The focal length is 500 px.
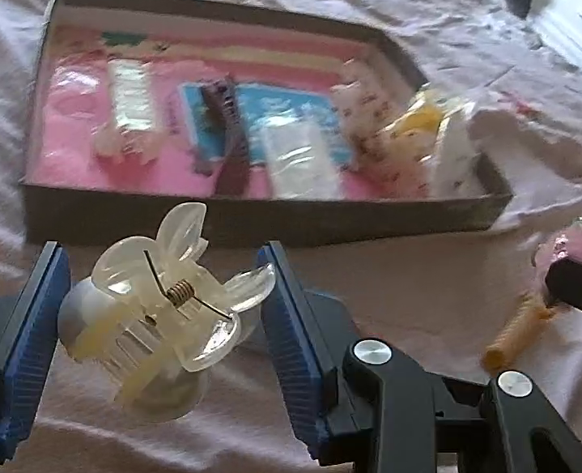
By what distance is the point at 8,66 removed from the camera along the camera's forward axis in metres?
0.28

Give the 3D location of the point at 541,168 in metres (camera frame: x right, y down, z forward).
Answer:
(0.244, -0.050, 0.434)

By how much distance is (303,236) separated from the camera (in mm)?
264

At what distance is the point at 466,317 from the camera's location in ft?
0.91

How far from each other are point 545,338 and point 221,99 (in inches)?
10.28

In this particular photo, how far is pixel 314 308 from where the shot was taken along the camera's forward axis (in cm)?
10.1

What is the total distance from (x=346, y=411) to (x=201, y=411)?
0.405ft

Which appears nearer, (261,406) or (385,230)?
(261,406)

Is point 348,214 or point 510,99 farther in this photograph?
point 510,99

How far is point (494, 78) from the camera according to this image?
0.54 meters

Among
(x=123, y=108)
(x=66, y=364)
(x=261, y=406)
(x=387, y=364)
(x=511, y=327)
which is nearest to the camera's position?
(x=387, y=364)

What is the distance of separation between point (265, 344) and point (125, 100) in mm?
146

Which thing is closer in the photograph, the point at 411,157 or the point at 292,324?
the point at 292,324

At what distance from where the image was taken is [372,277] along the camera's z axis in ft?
0.90

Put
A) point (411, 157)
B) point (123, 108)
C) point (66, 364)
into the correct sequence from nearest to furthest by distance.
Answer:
1. point (66, 364)
2. point (123, 108)
3. point (411, 157)

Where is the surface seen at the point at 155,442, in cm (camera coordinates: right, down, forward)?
(-4.5, 7.7, 16.8)

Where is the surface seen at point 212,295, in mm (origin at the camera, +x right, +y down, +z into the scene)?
(-16, 13, 105)

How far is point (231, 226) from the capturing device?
240mm

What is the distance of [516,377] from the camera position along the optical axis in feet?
0.27

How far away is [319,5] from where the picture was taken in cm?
53.0

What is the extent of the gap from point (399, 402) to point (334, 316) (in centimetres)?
2.8

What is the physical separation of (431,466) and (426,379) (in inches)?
0.76

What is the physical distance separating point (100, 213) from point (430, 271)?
0.19 meters
